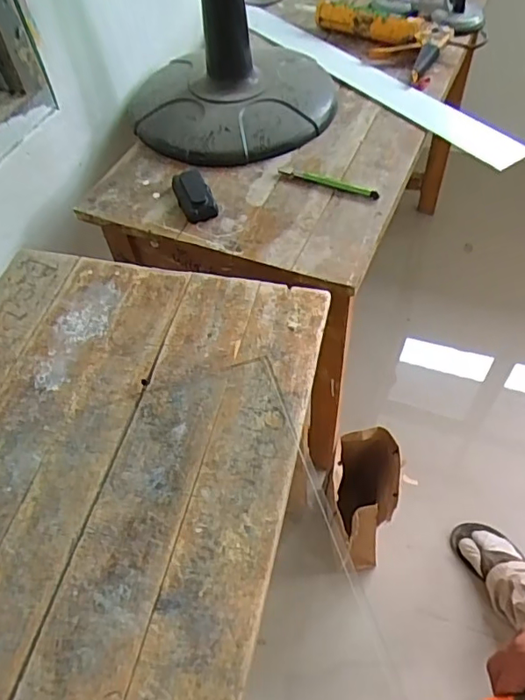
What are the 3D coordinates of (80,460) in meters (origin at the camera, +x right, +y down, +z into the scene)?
(-0.202, 0.122, 0.593)

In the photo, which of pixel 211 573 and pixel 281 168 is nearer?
pixel 211 573

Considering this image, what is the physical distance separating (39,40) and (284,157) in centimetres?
42.4

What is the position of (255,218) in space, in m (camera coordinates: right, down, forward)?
(-0.012, -0.209, 0.852)

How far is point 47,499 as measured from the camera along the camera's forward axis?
570mm

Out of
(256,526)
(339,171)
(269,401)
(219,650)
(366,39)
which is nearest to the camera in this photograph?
(219,650)

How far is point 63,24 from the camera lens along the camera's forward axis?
847 mm

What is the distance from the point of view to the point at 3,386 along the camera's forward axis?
0.660 meters

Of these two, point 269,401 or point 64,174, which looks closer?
point 269,401

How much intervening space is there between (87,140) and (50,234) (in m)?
0.189

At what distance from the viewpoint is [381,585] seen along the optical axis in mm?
1169

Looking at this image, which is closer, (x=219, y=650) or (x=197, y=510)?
(x=219, y=650)

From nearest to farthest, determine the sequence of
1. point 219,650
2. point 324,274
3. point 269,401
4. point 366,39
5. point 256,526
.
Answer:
point 219,650, point 256,526, point 269,401, point 324,274, point 366,39

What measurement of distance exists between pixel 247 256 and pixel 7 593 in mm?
523

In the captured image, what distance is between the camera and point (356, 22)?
4.205ft

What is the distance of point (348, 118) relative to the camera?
1.032m

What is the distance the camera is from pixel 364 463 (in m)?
1.145

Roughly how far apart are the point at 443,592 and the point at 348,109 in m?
1.029

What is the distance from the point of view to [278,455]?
0.584 meters

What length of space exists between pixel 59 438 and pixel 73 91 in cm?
63.1

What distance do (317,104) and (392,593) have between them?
1023mm

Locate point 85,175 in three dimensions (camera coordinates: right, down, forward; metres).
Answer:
(-0.335, -0.330, 1.014)

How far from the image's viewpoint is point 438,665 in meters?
1.076
